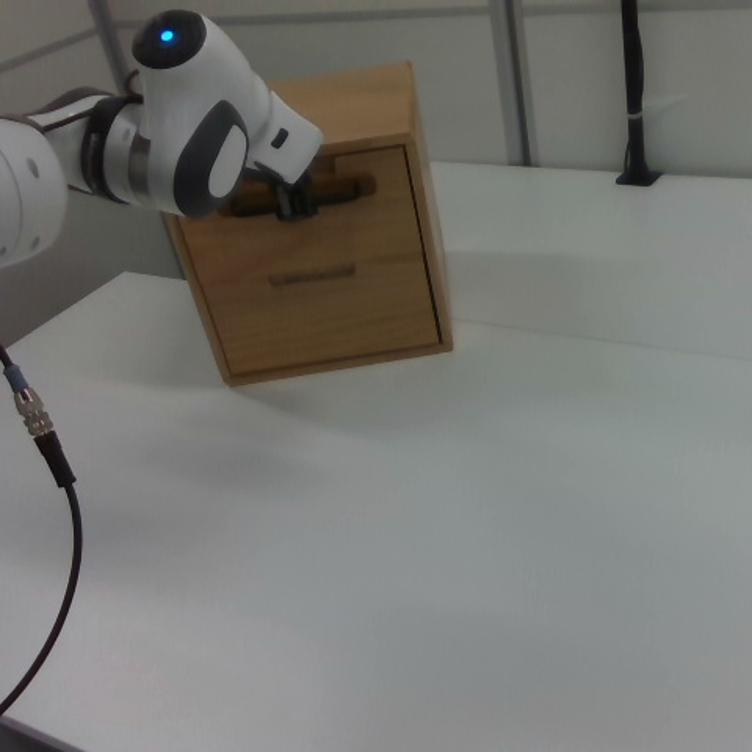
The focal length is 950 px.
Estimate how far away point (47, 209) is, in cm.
68.4
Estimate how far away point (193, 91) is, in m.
0.859
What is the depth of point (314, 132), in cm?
98.6
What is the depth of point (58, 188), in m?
0.693
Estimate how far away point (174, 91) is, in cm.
85.3
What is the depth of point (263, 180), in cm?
106.5
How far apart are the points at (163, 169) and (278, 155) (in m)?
0.142
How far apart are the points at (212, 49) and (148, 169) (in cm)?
12.4
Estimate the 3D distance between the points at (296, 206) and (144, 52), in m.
0.271
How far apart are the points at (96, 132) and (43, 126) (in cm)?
5.1
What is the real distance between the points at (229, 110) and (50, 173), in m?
0.243
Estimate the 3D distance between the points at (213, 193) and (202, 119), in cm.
6.7
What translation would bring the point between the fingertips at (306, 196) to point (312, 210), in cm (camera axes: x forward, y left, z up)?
-1.8, -1.2, -2.1
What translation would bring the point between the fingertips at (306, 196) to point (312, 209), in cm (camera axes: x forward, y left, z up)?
-2.2, -1.2, -2.0
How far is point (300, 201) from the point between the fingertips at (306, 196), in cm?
5.8
